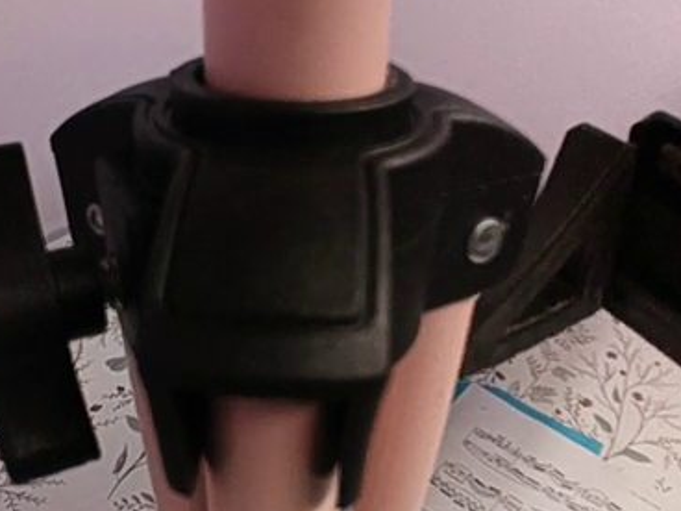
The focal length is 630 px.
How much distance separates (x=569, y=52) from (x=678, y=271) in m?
0.648

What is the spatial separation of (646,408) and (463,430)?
178mm

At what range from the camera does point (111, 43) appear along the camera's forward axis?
0.662m

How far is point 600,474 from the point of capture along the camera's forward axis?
43.7 centimetres

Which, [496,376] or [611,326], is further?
[611,326]

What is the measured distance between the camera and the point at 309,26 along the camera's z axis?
5.3 cm

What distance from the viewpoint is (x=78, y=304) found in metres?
0.070

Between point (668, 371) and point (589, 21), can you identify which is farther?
point (589, 21)

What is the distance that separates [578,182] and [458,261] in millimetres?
105

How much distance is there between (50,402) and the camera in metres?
0.067

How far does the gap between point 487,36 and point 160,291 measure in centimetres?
83.7

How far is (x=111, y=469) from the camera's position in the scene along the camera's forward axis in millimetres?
399

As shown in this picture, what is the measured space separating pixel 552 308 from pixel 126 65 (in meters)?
0.647

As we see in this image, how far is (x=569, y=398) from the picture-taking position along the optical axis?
1.669 feet

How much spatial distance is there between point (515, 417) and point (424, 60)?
1.826 ft

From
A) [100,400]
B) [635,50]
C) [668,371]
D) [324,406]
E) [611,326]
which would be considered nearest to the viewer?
[324,406]

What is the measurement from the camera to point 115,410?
447 mm

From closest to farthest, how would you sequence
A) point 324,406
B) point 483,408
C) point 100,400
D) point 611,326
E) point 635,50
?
point 324,406
point 100,400
point 483,408
point 611,326
point 635,50

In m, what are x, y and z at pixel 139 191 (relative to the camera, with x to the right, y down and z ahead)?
(-0.018, -0.006, 0.056)

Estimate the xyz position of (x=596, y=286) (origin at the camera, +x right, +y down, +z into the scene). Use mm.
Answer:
(84, 10, 196)

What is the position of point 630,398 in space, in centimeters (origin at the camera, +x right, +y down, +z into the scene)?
(25.8, 12.6, 51.2)

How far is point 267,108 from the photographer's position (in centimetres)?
5.5

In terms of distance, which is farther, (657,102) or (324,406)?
(657,102)
